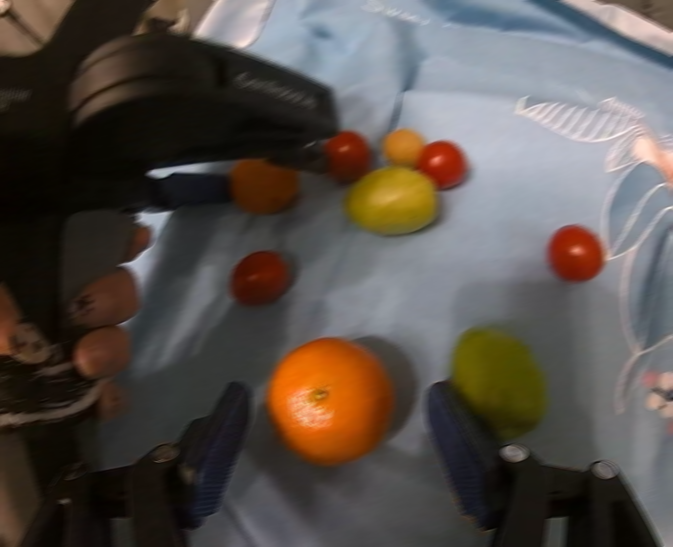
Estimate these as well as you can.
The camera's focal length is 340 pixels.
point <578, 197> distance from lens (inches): 6
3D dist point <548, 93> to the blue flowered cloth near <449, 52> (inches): 4
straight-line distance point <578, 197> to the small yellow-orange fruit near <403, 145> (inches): 4
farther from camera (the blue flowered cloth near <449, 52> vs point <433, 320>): blue flowered cloth near <449, 52>
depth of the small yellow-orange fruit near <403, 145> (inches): 7
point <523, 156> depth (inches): 6
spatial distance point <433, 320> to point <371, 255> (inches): 2
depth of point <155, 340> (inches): 6
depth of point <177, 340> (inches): 6
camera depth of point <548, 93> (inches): 8
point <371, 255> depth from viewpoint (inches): 6
